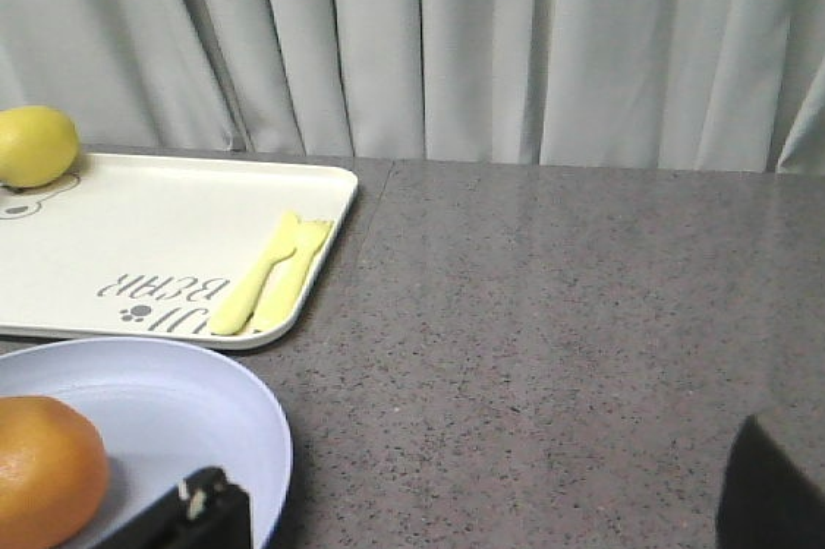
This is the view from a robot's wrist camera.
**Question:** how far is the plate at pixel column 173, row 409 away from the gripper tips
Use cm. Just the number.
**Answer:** 32.2

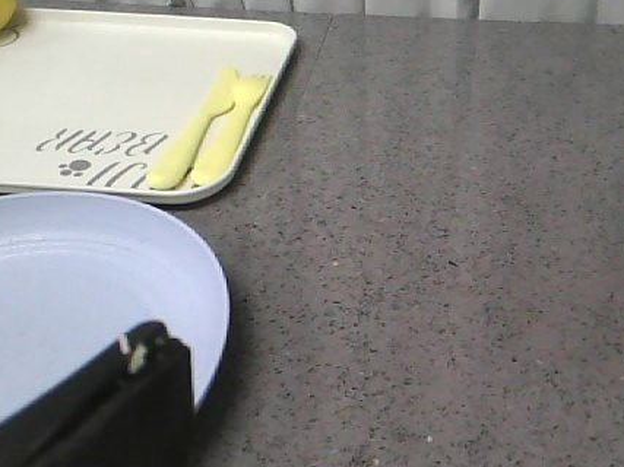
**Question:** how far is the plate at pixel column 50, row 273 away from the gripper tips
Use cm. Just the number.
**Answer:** 33.7

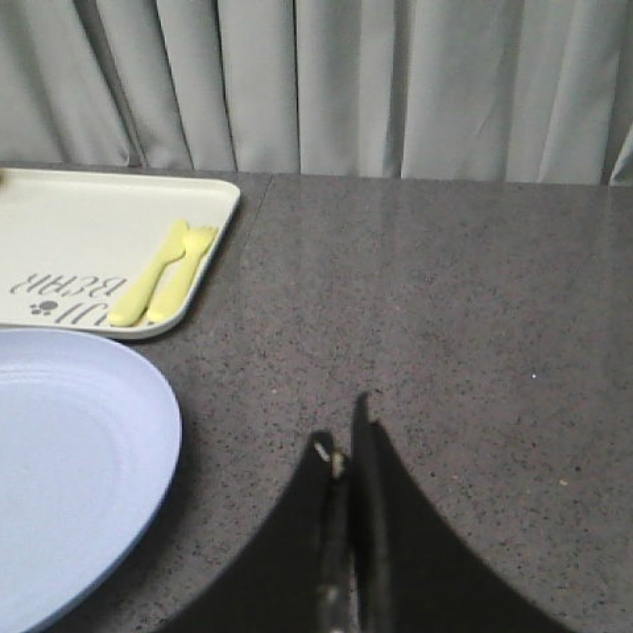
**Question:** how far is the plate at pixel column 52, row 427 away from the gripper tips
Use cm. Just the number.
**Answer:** 32.1

